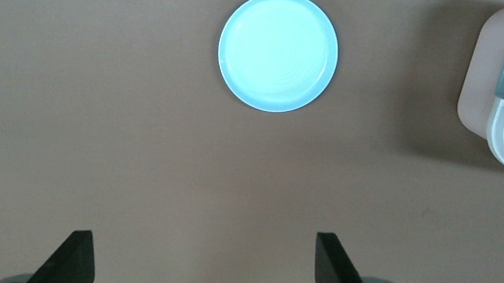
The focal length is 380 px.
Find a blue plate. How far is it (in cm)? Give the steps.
Pixel: (277, 46)
Endpoints: (218, 52), (337, 52)
Apparent span = 337 - 218 = 119 px
Real span ≈ 18.5 cm
Distance = focal length · real span / apparent span = 380 · 18.5 / 119 = 59.1 cm
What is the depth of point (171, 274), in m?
0.704
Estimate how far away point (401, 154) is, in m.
0.621
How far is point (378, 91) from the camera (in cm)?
60.4
